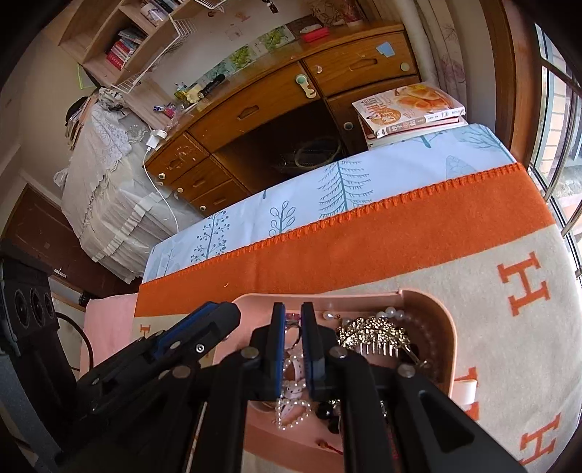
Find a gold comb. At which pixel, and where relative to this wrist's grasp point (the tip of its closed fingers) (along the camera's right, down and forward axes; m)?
(374,332), offset (0.053, 0.018, 0.004)

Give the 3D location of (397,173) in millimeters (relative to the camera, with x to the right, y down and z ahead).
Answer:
(111, -81, 207)

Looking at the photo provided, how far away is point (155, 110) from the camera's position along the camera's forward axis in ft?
2.800

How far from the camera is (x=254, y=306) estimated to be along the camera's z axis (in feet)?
0.604

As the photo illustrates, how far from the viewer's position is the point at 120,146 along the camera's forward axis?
0.792 m

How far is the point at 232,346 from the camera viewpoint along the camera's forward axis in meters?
0.177

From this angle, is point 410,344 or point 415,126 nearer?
point 410,344

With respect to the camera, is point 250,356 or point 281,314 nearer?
point 250,356

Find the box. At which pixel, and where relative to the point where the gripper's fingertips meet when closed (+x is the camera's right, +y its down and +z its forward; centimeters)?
(429, 302), offset (7.6, -0.7, -2.3)

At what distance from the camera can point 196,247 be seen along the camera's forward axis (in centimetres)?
33.8

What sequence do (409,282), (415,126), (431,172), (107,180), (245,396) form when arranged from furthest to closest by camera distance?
(107,180)
(415,126)
(431,172)
(409,282)
(245,396)

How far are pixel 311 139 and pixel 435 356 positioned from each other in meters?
1.107

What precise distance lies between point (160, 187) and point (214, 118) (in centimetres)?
56.5

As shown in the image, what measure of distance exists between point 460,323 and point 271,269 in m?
0.187

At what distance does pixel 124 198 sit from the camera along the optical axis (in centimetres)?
87.9

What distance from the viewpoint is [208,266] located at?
293 millimetres

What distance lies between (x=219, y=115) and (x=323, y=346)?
81.0 cm

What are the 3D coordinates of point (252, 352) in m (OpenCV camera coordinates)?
(-0.015, 0.039, 0.079)

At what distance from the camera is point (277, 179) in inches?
44.30
